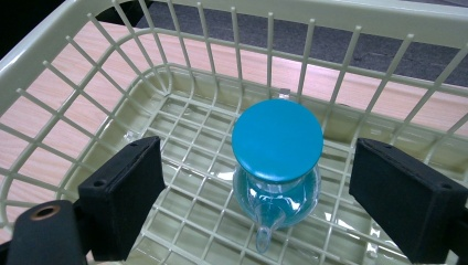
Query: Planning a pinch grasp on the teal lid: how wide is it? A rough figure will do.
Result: About 4 cm.
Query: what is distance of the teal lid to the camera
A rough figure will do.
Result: About 11 cm.
